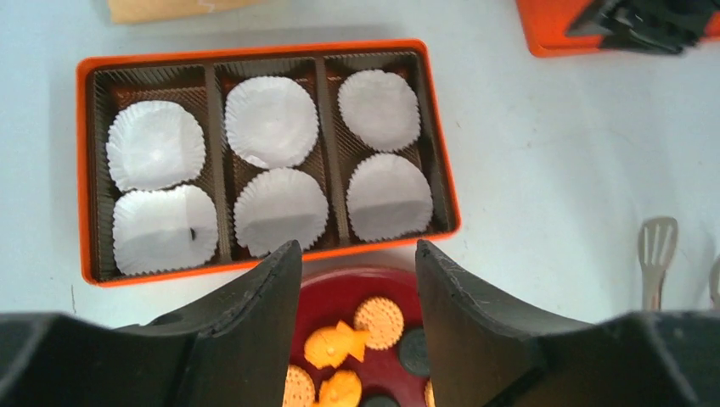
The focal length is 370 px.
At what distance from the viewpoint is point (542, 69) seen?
44.3 centimetres

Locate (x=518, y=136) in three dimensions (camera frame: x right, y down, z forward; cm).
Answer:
(18.1, -7.9, 42.2)

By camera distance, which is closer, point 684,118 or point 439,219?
point 439,219

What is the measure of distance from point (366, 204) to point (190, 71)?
21.2 centimetres

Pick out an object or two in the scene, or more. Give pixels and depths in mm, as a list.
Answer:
- black disc [413,352]: 348 mm
- orange box [272,52]: 351 mm
- tan disc [379,320]: 351 mm

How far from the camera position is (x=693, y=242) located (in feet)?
1.411

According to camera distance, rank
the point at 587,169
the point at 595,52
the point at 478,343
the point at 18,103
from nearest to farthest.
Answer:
the point at 478,343, the point at 18,103, the point at 587,169, the point at 595,52

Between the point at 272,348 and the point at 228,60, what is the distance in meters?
0.320

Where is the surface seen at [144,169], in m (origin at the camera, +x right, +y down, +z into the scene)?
(-0.212, -0.035, 0.353)

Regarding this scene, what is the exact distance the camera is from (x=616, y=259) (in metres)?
0.412

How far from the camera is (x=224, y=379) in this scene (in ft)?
0.219

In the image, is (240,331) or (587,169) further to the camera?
(587,169)

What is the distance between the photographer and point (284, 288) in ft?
0.379

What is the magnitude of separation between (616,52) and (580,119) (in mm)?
114

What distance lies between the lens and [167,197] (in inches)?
13.56

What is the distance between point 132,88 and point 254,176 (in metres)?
0.145

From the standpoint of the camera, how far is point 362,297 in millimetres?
361

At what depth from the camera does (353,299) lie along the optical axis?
36.0 centimetres
